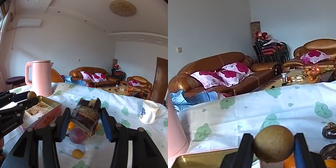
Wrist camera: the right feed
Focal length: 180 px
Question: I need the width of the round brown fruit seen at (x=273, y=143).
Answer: approx. 2.5 centimetres

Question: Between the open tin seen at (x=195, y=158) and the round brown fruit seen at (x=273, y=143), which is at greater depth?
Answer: the open tin

